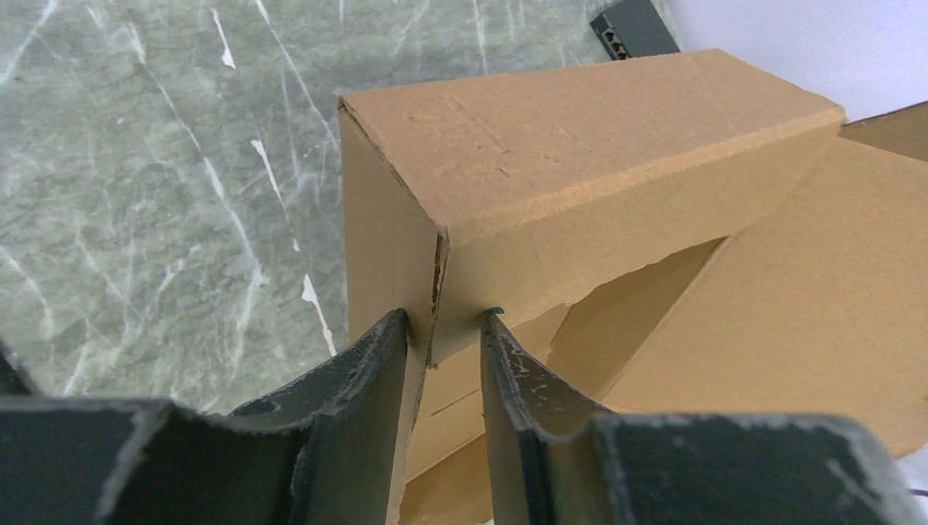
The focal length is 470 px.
Q1. I need to center on the plain brown corrugated cardboard box at (636, 199). Shift left or right?
A1. Right.

Q2. Robot self-check: advance 5.4 cm in gripper direction; still short of the plain brown corrugated cardboard box at (636, 199)? Return a boolean.
A2. False

